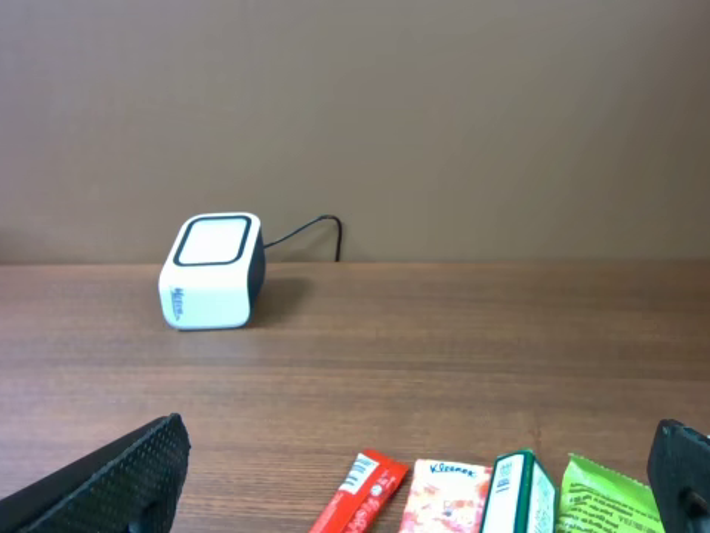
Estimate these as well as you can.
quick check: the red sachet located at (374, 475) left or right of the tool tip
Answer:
left
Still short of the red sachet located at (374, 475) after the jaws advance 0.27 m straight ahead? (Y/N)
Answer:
N
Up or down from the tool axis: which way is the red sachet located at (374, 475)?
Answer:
down
